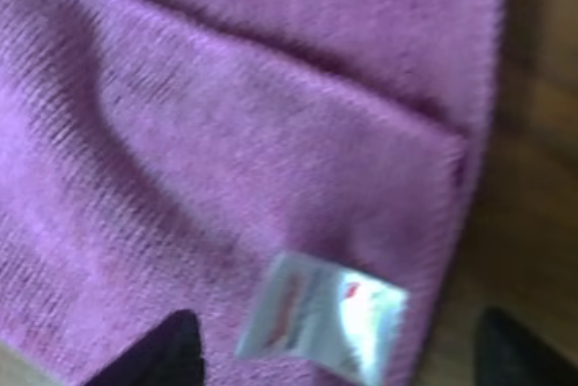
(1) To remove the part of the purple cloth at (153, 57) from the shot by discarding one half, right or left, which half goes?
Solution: Left
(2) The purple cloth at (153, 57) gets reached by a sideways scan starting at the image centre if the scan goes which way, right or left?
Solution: Left
